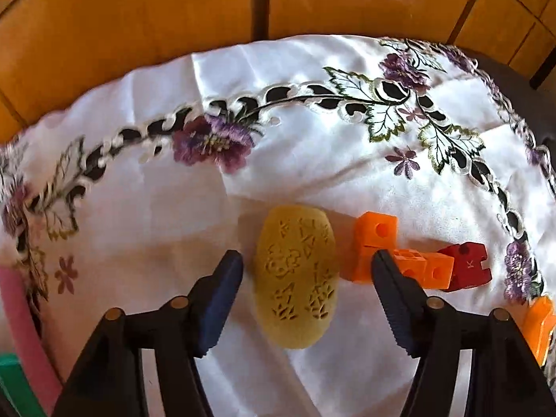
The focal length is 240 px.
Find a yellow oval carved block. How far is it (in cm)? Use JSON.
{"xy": [295, 259], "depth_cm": 11.2}
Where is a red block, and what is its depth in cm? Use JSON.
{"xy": [469, 255], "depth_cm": 13.6}
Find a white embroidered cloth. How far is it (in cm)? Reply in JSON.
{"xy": [114, 224], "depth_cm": 12.2}
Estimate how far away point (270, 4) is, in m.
0.23
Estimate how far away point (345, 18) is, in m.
0.28
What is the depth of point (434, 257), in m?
0.12
